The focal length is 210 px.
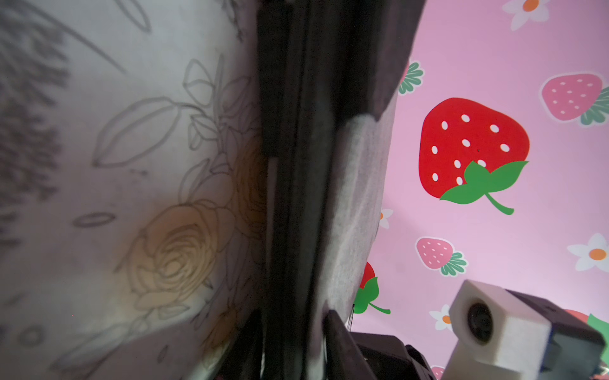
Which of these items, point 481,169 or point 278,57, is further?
point 481,169

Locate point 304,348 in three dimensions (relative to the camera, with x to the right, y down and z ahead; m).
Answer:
(0.003, 0.055, 0.082)

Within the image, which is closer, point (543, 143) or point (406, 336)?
point (543, 143)

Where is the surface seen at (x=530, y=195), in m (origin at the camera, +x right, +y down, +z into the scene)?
(0.410, -0.004, 0.372)

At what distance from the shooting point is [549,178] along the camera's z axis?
0.36 meters

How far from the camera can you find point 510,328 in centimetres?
9.8

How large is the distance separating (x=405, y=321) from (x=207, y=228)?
58.9cm

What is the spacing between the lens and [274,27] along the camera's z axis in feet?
0.21

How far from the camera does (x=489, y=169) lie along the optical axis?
39.1 centimetres

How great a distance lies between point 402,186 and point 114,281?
496 mm

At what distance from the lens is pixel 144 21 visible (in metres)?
0.04

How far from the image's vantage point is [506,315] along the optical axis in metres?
0.10

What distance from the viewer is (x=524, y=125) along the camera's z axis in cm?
36.2

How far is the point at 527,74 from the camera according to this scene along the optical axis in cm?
35.2

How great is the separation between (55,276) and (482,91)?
54.1cm

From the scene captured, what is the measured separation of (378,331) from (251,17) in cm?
64.1

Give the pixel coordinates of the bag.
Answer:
(356, 197)

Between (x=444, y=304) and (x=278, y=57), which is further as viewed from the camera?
(x=444, y=304)
